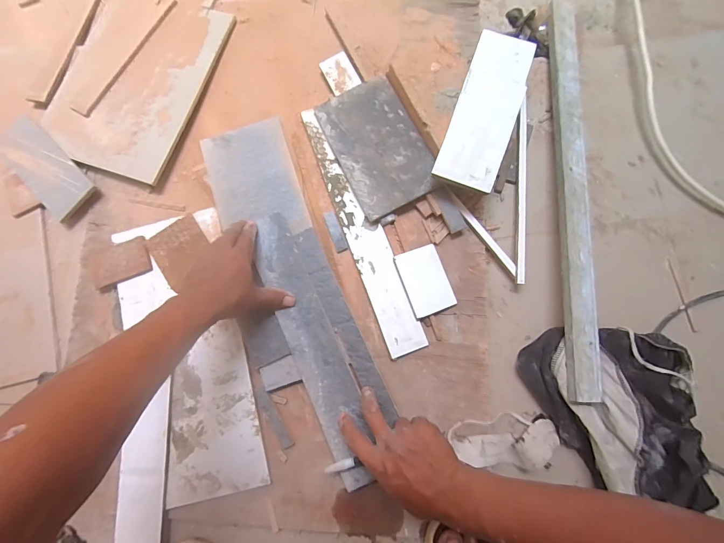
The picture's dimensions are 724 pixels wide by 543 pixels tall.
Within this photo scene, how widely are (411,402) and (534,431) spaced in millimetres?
163

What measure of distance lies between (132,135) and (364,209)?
1.283ft

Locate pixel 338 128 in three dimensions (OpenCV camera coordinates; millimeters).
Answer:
(-36, -216, 534)

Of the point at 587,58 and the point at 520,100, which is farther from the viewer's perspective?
the point at 587,58

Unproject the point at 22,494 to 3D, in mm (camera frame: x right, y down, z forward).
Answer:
(-188, 124, 197)

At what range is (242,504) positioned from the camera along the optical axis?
1.565 ft

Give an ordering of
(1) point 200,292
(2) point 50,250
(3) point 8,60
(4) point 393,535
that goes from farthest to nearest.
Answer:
(3) point 8,60
(2) point 50,250
(4) point 393,535
(1) point 200,292

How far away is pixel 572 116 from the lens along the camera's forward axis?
513 millimetres

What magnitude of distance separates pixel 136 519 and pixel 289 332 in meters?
0.32

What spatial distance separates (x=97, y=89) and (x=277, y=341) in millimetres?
522

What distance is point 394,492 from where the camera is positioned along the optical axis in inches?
14.51

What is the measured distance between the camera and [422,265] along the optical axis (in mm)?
504

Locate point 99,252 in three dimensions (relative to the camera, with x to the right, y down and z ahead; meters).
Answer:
(-0.401, -0.028, 0.540)

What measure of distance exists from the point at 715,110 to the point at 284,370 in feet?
2.38

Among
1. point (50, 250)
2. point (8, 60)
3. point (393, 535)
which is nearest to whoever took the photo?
point (393, 535)

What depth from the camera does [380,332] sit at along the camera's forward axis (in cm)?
49.8

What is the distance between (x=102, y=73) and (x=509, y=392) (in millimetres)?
819

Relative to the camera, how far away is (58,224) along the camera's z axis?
0.57 metres

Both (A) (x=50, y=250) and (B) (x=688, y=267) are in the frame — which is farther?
(A) (x=50, y=250)

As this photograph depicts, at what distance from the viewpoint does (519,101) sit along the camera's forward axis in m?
0.48

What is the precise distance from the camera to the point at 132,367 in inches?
11.17

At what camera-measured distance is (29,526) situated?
201 mm

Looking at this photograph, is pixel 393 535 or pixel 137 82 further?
pixel 137 82
